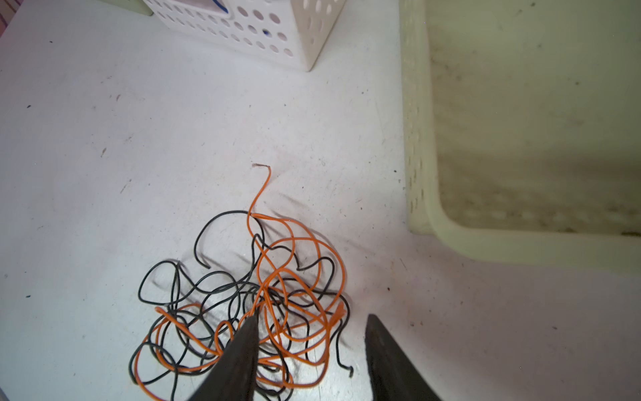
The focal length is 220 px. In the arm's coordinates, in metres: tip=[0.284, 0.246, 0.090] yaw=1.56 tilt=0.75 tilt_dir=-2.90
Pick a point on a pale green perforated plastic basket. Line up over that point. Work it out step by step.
Pale green perforated plastic basket: pixel (521, 76)
Where the gripper would land: (329, 299)
Error right in the image ≈ 0.149 m
Error up in the image ≈ 0.148 m
Image right, in the arm's axes = (cos(yaw), sin(yaw)) = (cos(1.56), sin(1.56)) = (0.011, 1.000)
Image up, in the arm's axes = (-sin(yaw), cos(yaw)) = (-1.000, 0.011)
Move = error right · image right + error up · image up = 0.149 · (0.011, 1.000) + 0.148 · (-1.000, 0.011) = (-0.146, 0.151) m
Goal = tip + move = (0.284, 0.246) + (-0.146, 0.151) = (0.138, 0.397) m
Length of the move = √((-0.146)² + 0.151²) = 0.210 m
Lined up to begin with (within 0.02 m)? 0.210 ≥ 0.02, so no
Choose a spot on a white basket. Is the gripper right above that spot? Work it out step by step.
White basket: pixel (277, 29)
Where the gripper would land: (329, 299)
Error right in the image ≈ -0.026 m
Error up in the image ≈ 0.185 m
Image right, in the arm's axes = (cos(yaw), sin(yaw)) = (cos(1.56), sin(1.56)) = (0.011, 1.000)
Image up, in the arm's axes = (-sin(yaw), cos(yaw)) = (-1.000, 0.011)
Move = error right · image right + error up · image up = -0.026 · (0.011, 1.000) + 0.185 · (-1.000, 0.011) = (-0.185, -0.024) m
Goal = tip + move = (0.284, 0.246) + (-0.185, -0.024) = (0.099, 0.222) m
Length of the move = √((-0.185)² + (-0.024)²) = 0.187 m
Lined up (within 0.02 m)? 0.187 ≥ 0.02, so no
